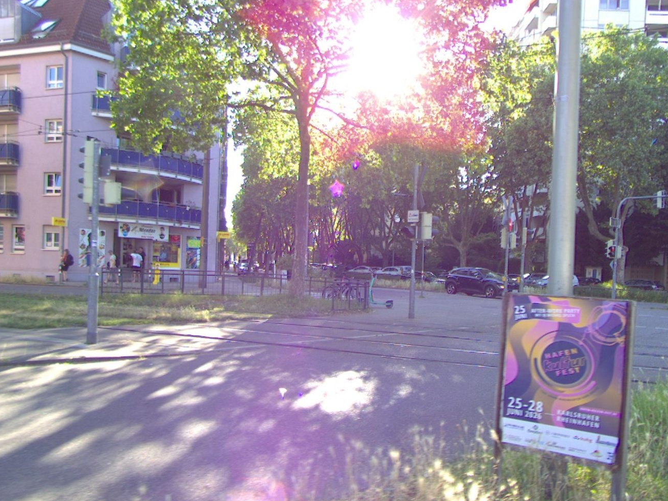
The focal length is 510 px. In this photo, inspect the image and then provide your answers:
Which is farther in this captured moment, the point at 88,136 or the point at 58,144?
the point at 58,144

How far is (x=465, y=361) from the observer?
819 centimetres

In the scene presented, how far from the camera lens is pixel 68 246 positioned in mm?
26706

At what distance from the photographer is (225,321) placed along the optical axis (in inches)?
467

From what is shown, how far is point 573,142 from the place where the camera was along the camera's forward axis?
2.98m

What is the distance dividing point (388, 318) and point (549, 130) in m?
11.2

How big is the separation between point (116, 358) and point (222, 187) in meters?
33.1

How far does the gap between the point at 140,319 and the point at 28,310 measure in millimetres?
3099

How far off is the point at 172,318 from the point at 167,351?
4.52 metres

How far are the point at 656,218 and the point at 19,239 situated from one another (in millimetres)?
50276

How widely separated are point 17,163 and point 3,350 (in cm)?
2483

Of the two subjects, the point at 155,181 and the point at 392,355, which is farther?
the point at 155,181

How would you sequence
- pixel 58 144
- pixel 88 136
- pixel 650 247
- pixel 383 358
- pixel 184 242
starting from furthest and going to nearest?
pixel 650 247, pixel 184 242, pixel 58 144, pixel 88 136, pixel 383 358

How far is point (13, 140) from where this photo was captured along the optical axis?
2754 centimetres

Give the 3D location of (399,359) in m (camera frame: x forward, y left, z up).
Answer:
(8.12, -1.04, -1.70)

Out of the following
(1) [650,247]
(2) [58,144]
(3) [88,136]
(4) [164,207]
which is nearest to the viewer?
(3) [88,136]

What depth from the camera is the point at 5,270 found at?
973 inches

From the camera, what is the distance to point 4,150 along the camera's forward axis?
89.6 feet

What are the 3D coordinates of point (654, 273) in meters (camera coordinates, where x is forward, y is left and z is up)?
(56.49, -35.24, -2.45)

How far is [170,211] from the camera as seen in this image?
30.0 m

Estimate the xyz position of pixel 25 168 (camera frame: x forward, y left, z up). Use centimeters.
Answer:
(2756, 1688, 432)

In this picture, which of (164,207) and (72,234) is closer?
(72,234)

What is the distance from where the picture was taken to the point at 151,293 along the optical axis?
17195 mm
